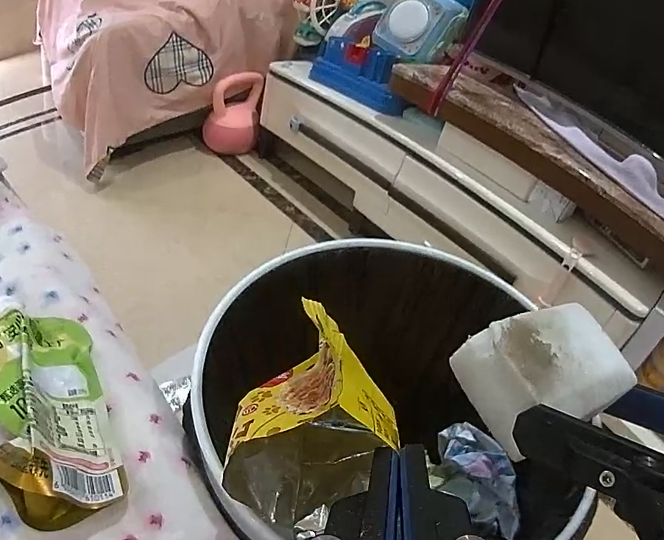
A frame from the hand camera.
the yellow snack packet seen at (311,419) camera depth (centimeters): 11
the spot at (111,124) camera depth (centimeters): 111
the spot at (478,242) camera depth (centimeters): 86
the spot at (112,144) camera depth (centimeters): 113
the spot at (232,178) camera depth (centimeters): 128
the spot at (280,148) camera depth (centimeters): 136
